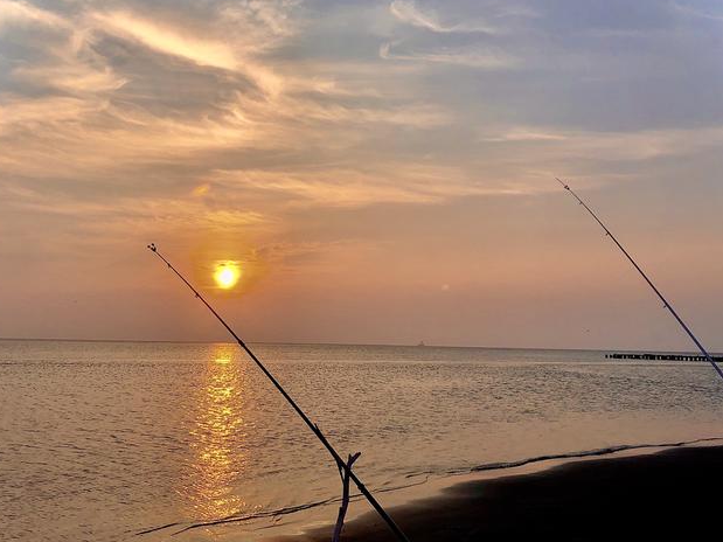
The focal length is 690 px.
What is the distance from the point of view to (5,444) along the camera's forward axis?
25.4 meters

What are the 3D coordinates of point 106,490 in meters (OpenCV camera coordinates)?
(-6.68, 5.75, 17.85)

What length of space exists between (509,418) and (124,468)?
19.5m

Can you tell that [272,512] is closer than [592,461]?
Yes

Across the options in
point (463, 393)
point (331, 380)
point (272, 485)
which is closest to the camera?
point (272, 485)

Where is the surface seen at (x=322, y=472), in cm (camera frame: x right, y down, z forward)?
(-113, 593, 2007)

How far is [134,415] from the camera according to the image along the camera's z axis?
35723 mm

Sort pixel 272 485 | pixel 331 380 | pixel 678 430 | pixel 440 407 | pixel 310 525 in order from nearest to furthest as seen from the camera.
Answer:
pixel 310 525 → pixel 272 485 → pixel 678 430 → pixel 440 407 → pixel 331 380

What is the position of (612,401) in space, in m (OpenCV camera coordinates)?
(16.46, 8.55, 44.99)

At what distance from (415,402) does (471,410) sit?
651 cm

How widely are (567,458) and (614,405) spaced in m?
22.1

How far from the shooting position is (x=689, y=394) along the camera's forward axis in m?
51.7

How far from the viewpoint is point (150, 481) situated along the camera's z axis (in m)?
19.0

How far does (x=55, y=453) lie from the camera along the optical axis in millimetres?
23315

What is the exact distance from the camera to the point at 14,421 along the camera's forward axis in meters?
32.4

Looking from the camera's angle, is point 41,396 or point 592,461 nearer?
point 592,461

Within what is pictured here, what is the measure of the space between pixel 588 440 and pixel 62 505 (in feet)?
60.7

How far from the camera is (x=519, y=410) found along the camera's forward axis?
38.1 metres

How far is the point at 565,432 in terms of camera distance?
28.4 metres

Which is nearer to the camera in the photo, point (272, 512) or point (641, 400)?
point (272, 512)

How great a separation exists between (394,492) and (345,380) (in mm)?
54849

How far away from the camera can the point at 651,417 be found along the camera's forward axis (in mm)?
34758

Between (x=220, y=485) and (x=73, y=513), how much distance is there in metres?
4.18
